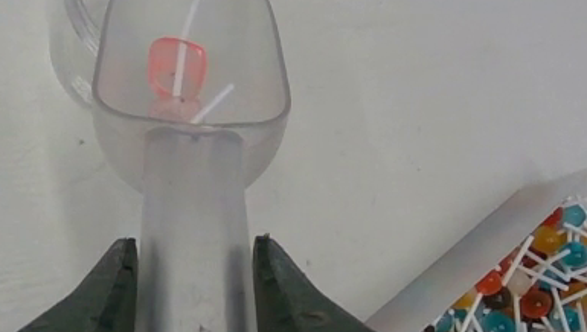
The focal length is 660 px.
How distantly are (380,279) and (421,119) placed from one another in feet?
0.354

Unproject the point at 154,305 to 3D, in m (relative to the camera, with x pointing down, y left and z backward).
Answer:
(0.027, 0.027, -0.125)

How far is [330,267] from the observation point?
0.357 m

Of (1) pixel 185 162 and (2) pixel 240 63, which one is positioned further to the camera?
(2) pixel 240 63

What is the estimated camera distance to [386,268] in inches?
14.68

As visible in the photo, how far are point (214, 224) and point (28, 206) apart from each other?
18.3 centimetres

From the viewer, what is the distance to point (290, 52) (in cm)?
39.0

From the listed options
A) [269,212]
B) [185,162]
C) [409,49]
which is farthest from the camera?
[409,49]

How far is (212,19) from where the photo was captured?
19.9cm

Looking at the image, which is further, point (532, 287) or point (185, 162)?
point (532, 287)

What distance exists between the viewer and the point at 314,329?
0.306ft

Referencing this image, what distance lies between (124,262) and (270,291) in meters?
0.031

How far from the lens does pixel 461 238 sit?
40.4 centimetres

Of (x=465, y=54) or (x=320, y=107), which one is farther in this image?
(x=465, y=54)

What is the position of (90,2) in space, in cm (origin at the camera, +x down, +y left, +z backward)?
(-8.7, 10.8, -34.0)

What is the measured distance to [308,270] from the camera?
35.1 centimetres

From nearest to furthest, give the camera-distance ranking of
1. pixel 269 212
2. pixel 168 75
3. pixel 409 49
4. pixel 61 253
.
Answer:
pixel 168 75 → pixel 61 253 → pixel 269 212 → pixel 409 49

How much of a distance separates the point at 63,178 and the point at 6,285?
0.186 ft

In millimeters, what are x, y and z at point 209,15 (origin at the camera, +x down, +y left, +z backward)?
(-46, 26, -199)

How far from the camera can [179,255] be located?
13.6 cm

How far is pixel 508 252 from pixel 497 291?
0.022m

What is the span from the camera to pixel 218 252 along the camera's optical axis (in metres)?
0.137

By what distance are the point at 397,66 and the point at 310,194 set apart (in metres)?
0.112
